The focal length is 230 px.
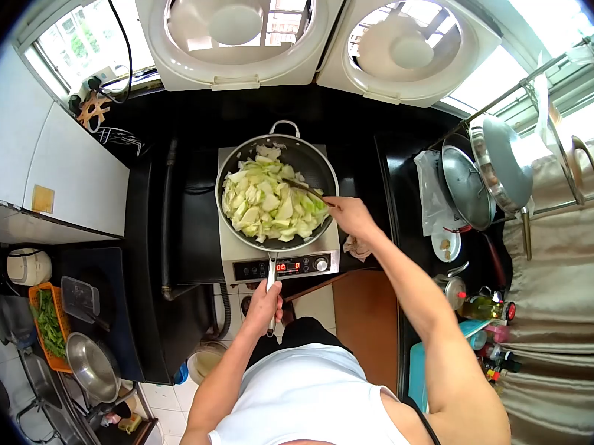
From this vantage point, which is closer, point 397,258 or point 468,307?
point 397,258

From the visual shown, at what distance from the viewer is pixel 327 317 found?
1.374m

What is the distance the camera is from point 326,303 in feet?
4.588

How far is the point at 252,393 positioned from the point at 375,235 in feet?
1.223

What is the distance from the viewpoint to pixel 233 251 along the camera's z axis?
62.5cm

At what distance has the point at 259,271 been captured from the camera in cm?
64.7

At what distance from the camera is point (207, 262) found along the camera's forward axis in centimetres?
107.2

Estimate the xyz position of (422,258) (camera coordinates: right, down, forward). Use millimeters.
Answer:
(546, 155, 885)

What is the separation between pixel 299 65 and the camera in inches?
15.03

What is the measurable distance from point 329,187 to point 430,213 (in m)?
0.375

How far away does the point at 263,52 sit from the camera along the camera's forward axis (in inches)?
15.52

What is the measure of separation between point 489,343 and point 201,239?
53.96 inches

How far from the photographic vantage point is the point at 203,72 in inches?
14.89

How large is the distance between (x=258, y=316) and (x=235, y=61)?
0.541 m

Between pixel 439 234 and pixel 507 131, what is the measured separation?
436 mm

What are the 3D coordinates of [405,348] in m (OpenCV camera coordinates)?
(0.364, 0.428, 0.624)

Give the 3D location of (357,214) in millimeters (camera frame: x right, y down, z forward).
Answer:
(127, -18, 469)

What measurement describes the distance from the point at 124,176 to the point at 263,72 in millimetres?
508

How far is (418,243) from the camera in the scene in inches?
34.34
